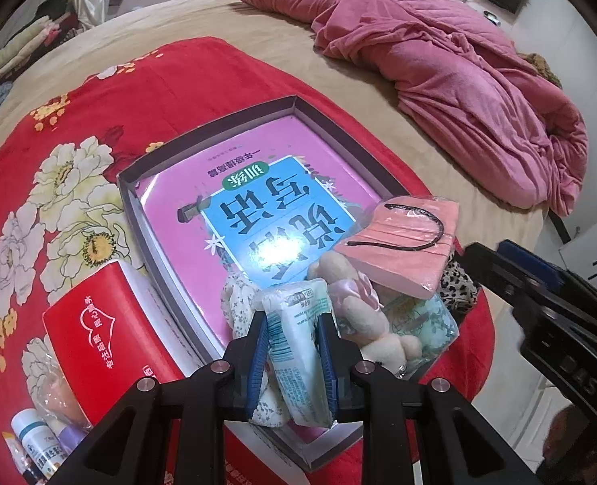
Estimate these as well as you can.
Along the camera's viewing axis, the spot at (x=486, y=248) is 0.11 m out.
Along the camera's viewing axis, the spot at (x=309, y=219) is 0.23 m out.
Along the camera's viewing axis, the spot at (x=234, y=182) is 0.24 m out.
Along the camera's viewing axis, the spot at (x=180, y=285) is 0.19 m out.
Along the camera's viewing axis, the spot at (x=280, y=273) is 0.20 m out.
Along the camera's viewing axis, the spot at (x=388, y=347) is 0.14 m out.
